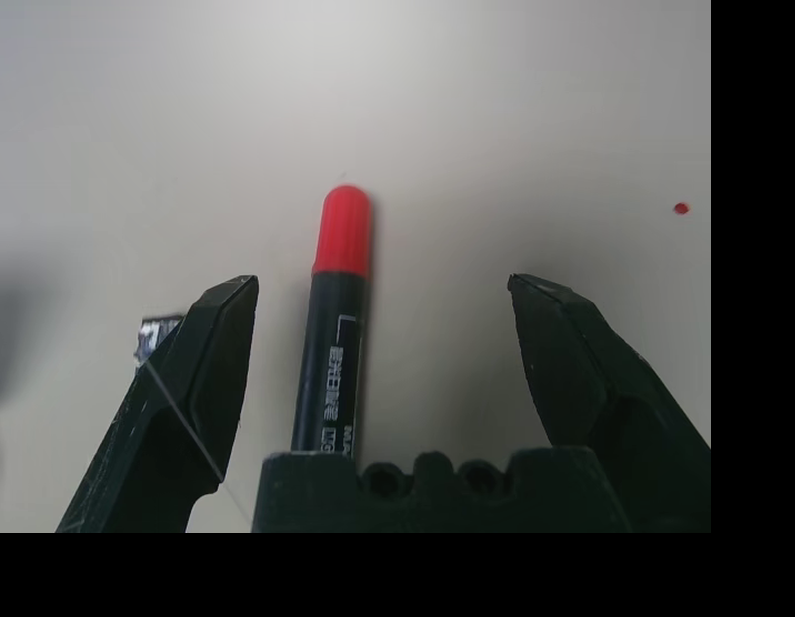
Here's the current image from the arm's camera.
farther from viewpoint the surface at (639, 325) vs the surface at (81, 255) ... the surface at (81, 255)
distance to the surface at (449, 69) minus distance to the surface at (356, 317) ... 31 millimetres
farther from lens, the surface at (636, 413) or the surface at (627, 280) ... the surface at (627, 280)
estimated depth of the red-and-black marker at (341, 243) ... 153 millimetres
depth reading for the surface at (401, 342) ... 144 millimetres
